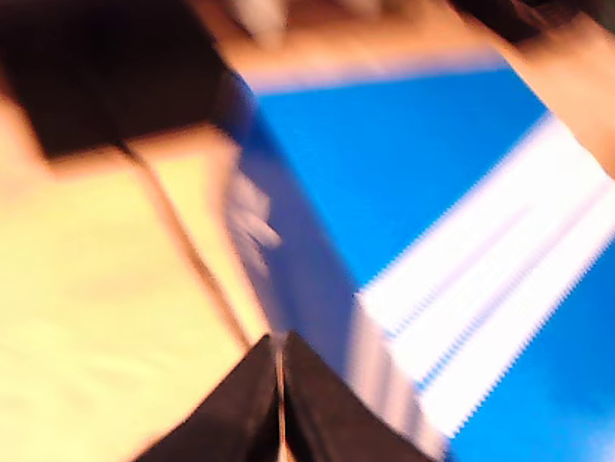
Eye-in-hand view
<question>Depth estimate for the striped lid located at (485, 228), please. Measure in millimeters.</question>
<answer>Roughly 373 millimeters from the viewpoint.</answer>
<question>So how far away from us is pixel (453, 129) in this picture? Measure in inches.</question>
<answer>That's 16.7 inches.</answer>
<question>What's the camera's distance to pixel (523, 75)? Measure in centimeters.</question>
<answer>About 69.8 centimeters.</answer>
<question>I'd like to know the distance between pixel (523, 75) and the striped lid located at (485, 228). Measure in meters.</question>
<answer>approx 0.381 meters</answer>
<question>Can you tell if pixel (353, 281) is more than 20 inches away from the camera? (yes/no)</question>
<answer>No</answer>
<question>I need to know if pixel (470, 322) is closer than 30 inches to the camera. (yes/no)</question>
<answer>Yes</answer>
